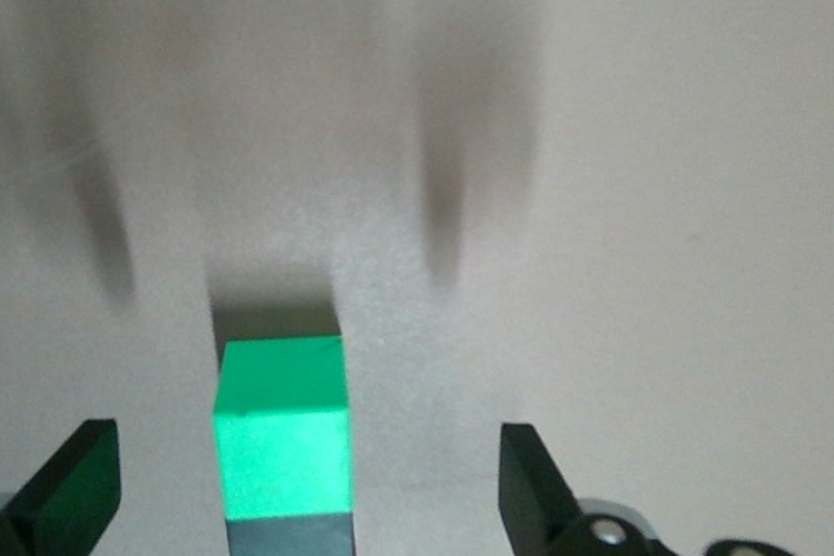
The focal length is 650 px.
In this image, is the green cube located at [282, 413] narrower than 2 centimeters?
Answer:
No.
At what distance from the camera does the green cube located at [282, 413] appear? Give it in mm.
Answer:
Somewhere near 154 millimeters.
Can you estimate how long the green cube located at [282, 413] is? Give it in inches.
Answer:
1.8 inches end to end.
